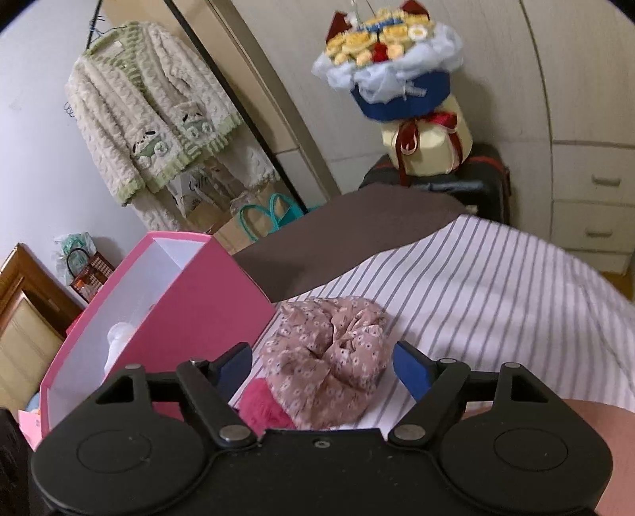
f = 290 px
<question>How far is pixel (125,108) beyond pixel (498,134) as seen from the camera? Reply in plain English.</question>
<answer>Depth difference is 10.3 centimeters.</answer>
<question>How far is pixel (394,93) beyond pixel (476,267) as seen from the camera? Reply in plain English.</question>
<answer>Depth difference is 16.1 centimeters.</answer>
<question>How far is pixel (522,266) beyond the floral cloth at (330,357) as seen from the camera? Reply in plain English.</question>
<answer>Depth difference is 6.7 centimeters.</answer>
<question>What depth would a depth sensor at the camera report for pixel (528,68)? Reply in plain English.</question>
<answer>40.6 centimeters or so.</answer>
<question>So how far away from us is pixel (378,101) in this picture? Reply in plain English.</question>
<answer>About 43.3 centimeters.</answer>
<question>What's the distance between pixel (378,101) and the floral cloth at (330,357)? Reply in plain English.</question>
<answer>approx 44.8 centimeters</answer>
